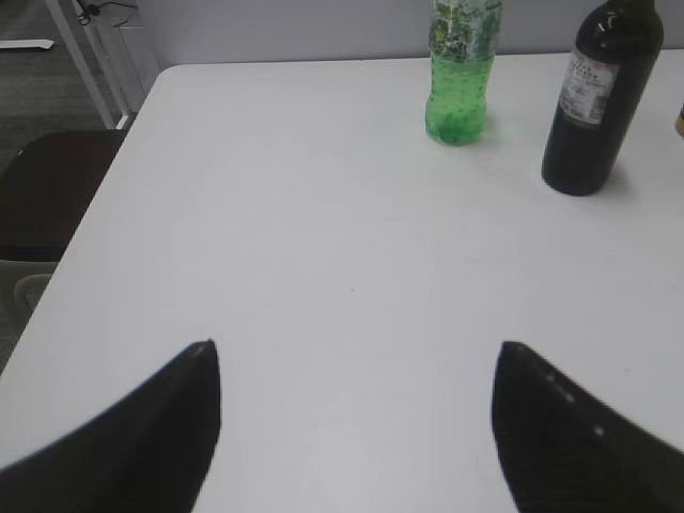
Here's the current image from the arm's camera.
Distance of the bottle at (618,43) from the gripper fingertips? About 14.5 inches
